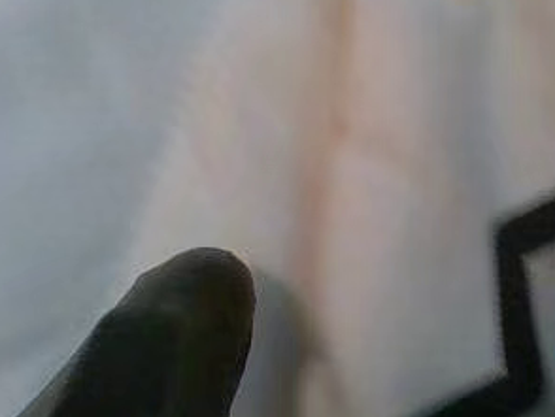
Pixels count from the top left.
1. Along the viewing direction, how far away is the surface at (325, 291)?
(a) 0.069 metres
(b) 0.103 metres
b
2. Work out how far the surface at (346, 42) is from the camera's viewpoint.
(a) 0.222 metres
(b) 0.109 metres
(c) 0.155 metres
b
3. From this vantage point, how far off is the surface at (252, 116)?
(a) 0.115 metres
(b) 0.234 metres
a
